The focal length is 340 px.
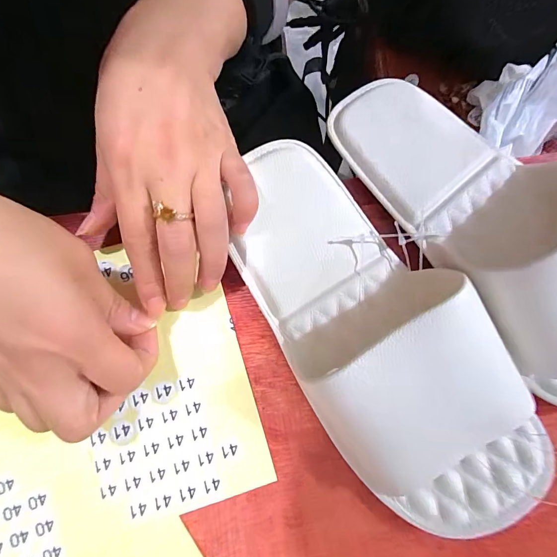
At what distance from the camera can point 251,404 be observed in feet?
0.650

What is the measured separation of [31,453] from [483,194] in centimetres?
30.1

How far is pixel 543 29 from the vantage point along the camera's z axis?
1.112 ft

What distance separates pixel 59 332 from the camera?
0.461 ft

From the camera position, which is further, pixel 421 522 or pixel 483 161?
pixel 483 161

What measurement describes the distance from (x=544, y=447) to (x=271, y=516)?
0.150 metres

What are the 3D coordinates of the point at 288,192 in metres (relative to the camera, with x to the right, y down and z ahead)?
(0.006, -0.051, 0.200)

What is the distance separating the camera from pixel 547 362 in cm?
17.5

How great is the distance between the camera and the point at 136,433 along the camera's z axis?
19.7 cm

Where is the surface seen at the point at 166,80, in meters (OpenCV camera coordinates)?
(-0.055, -0.097, 0.166)

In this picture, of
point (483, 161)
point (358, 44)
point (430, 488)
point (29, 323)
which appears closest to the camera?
point (29, 323)

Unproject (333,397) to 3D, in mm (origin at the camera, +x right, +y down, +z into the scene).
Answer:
(25, 55, 158)

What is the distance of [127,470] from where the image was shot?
7.66 inches

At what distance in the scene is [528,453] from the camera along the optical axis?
177 mm

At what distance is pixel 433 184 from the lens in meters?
0.203

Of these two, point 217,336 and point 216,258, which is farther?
point 217,336

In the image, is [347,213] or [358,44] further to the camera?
[358,44]

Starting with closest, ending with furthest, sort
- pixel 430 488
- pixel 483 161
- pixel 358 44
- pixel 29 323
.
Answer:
pixel 29 323 < pixel 430 488 < pixel 483 161 < pixel 358 44

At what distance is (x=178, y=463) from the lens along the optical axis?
7.67 inches

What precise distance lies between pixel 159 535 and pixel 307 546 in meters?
0.081

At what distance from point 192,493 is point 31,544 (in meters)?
0.088

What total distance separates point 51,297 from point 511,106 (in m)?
0.319

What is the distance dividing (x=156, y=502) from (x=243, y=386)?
0.077m
